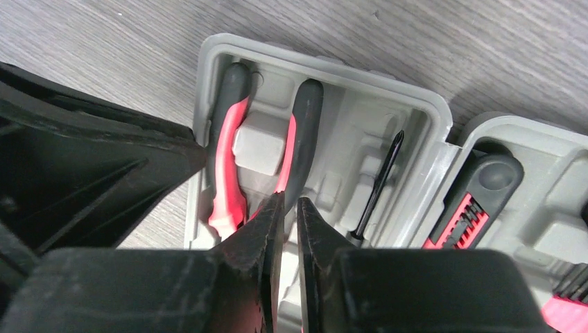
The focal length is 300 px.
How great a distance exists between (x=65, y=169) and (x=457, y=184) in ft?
0.536

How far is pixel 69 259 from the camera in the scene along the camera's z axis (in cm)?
3.3

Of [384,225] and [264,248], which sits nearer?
[264,248]

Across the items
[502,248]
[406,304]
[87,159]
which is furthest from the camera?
[502,248]

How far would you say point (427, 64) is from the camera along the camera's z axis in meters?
0.144

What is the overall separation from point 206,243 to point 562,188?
0.200 metres

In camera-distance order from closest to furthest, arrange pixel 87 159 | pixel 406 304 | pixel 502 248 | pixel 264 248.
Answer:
1. pixel 406 304
2. pixel 264 248
3. pixel 87 159
4. pixel 502 248

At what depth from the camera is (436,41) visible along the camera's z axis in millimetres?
140

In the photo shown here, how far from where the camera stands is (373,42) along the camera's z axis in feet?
0.480

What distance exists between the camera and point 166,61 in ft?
0.581

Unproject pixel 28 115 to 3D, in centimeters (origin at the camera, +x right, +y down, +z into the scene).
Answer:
(-7.3, -1.4, 8.1)

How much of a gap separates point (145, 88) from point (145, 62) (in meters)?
0.016

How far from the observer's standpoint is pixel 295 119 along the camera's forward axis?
148 mm

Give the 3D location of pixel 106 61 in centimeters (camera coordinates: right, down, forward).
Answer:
(-11.9, -6.7, 18.7)

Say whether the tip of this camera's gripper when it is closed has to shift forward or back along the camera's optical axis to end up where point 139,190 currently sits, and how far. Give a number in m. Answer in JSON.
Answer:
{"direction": "back", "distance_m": 0.018}

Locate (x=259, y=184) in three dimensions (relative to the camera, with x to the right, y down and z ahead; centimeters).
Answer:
(-2.3, 1.1, 19.4)

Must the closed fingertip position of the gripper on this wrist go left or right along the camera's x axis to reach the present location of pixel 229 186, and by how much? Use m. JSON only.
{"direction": "left", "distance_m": 0.036}

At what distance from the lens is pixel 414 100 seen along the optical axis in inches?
5.06

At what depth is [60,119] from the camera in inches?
3.56

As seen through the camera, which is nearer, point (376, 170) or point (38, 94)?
point (38, 94)

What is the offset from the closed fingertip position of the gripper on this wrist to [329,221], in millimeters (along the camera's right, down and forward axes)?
(24, 17, 36)

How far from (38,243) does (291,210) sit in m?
0.123

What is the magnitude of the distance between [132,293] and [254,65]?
146 millimetres

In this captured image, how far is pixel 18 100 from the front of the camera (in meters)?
0.081

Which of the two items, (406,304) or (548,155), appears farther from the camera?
(548,155)

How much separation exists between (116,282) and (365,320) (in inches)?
1.04

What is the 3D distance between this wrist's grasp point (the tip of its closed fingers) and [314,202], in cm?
4.0
